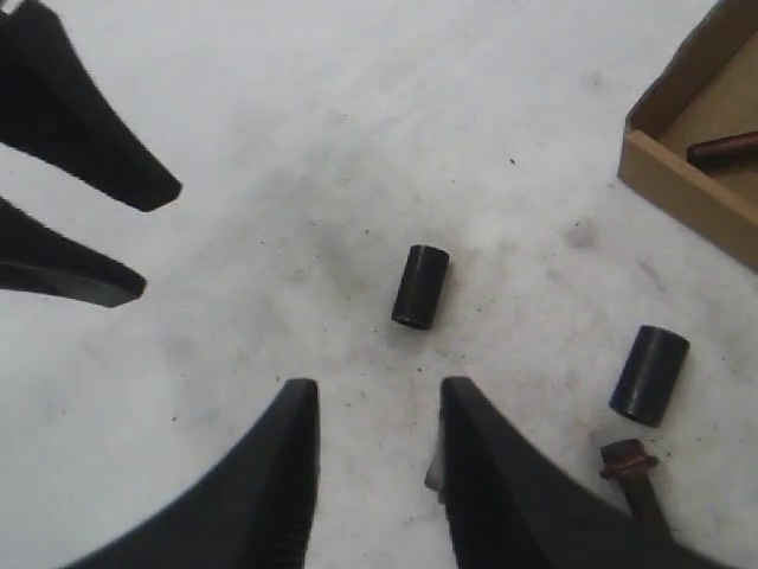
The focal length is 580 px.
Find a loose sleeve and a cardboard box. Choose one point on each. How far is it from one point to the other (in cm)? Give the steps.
Loose sleeve: pixel (419, 286), depth ≈ 23.9 cm
Cardboard box: pixel (688, 195), depth ≈ 21.6 cm
Gap in the image plane ≈ 10.3 cm
Depth gap = 23.9 - 21.6 = 2.3 cm
Total distance = √(gap in the image plane² + depth gap²) = √(10.3² + 2.3²) = 10.6 cm
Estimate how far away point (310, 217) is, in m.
0.279
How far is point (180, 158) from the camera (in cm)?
30.9
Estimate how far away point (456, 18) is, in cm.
29.7
